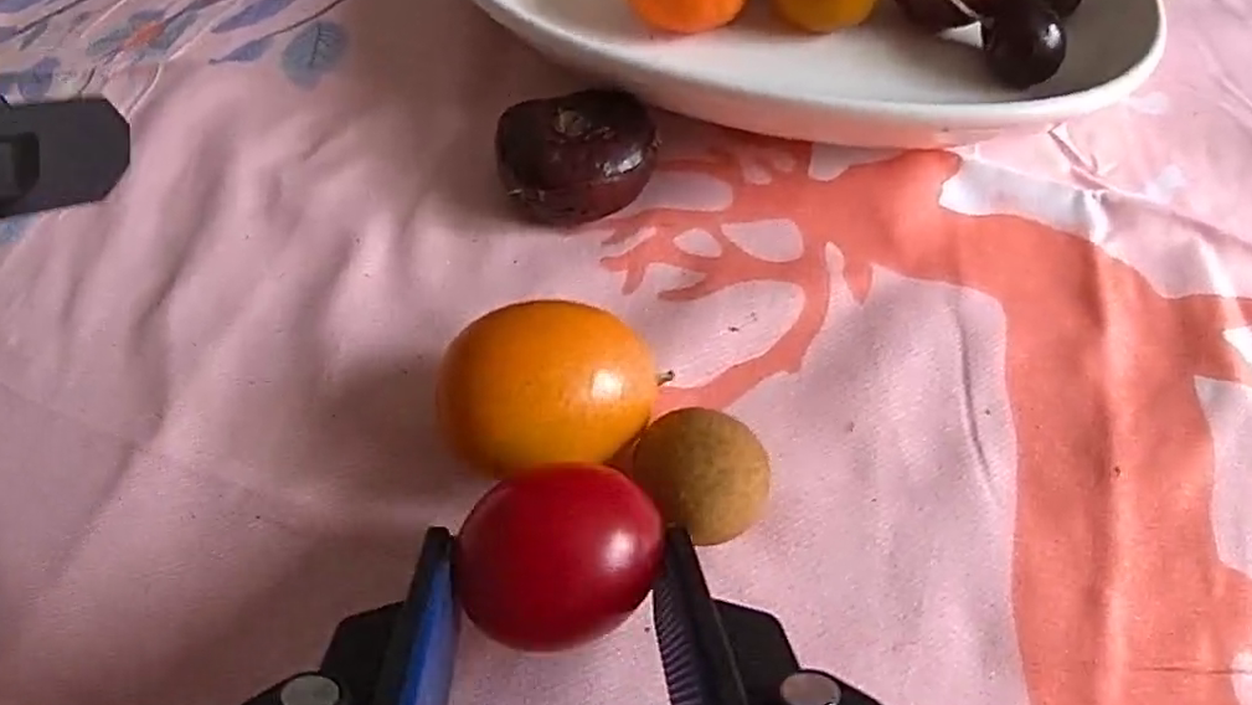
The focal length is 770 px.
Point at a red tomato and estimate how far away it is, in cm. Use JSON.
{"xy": [562, 546], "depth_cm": 10.5}
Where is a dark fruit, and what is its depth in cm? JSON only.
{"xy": [576, 160], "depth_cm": 17.6}
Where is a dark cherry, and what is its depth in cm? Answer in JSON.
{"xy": [1024, 42], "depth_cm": 17.9}
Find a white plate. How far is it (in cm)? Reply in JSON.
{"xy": [880, 82], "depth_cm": 20.0}
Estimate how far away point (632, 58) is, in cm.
16.8
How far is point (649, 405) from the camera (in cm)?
13.9
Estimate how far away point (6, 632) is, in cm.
13.7
